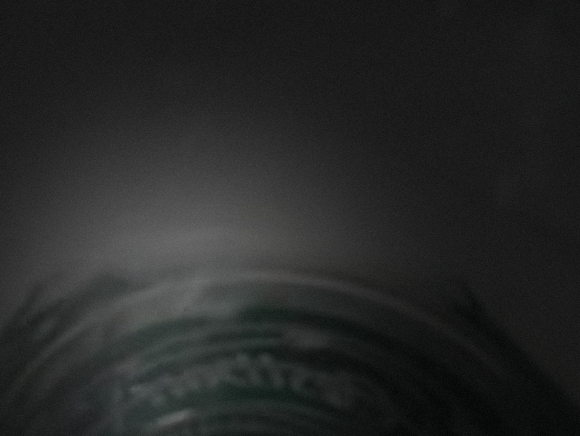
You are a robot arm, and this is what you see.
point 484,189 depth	31.9 centimetres
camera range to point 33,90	36.4 centimetres
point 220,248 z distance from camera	26.8 centimetres
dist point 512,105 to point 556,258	12.8 centimetres
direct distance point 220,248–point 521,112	18.1 centimetres
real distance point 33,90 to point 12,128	3.9 centimetres
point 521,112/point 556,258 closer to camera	point 556,258
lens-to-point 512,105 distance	38.7 centimetres
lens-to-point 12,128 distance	33.1 centimetres
